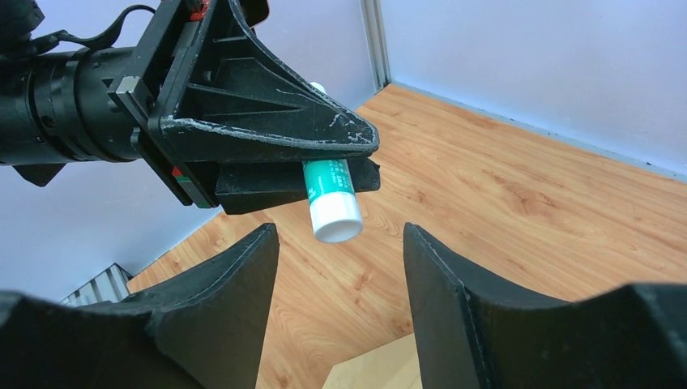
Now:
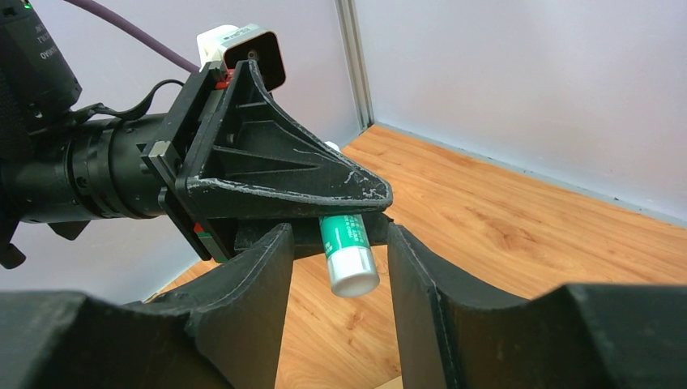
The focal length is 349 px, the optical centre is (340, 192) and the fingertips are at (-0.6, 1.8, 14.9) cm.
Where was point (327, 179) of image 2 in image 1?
[311, 122]
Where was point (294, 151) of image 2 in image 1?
[277, 92]
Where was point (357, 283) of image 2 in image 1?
[342, 229]
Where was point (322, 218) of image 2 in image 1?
[306, 163]
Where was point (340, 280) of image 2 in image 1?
[324, 226]
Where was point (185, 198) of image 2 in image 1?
[159, 139]
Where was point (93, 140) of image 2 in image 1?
[56, 74]
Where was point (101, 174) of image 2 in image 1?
[68, 112]
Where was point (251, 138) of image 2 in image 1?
[231, 77]
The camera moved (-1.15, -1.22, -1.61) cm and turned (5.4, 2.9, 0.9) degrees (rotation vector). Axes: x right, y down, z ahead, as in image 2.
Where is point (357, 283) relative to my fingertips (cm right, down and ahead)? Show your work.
In image 1: (342, 229)
Lens distortion: small
With the camera's turn undone = (342, 229) rotated by (-5.4, -2.9, -0.9) degrees = (325, 263)
Disparity in x = 325 - 357 = -32 px
Pixels from centre = 325 - 340 = -15 px
Depth = (focal length * move right - pixels from centre * move ahead) / disparity = (349 * (-1.15) - (-15) * (-1.61)) / (-32) = (-401.35 - 24.15) / (-32) = -425.5 / (-32) = 13.3 cm
Right of the camera = (x - centre x) * depth / focal length = (357 - 340) * 13.3 / 349 = 0.6 cm
Down from the camera = (y - centre y) * depth / focal length = (283 - 192) * 13.3 / 349 = 3.5 cm
From the fingertips = (right, down, depth) - fingertips = (0.6, 3.5, 13.3) - (-0.6, 1.8, 14.9) = (1.2, 1.7, -1.6) cm
Between the fingers? yes
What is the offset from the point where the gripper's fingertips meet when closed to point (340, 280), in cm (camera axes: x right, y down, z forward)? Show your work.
In image 1: (324, 226)
Lens distortion: small
With the camera's turn undone = (324, 226) rotated by (-5.4, -2.9, -0.9) degrees = (307, 260)
Disparity in x = 307 - 340 = -33 px
Pixels from centre = 307 - 340 = -33 px
Depth = (focal length * move right - pixels from centre * move ahead) / disparity = (349 * (-1.15) - (-33) * (-1.61)) / (-33) = (-401.35 - 53.13) / (-33) = -454.48 / (-33) = 13.8 cm
Right of the camera = (x - centre x) * depth / focal length = (340 - 340) * 13.8 / 349 = 0.0 cm
Down from the camera = (y - centre y) * depth / focal length = (280 - 192) * 13.8 / 349 = 3.5 cm
From the fingertips = (right, down, depth) - fingertips = (0.0, 3.5, 13.8) - (-0.6, 1.8, 14.9) = (0.6, 1.7, -1.1) cm
Between the fingers? yes
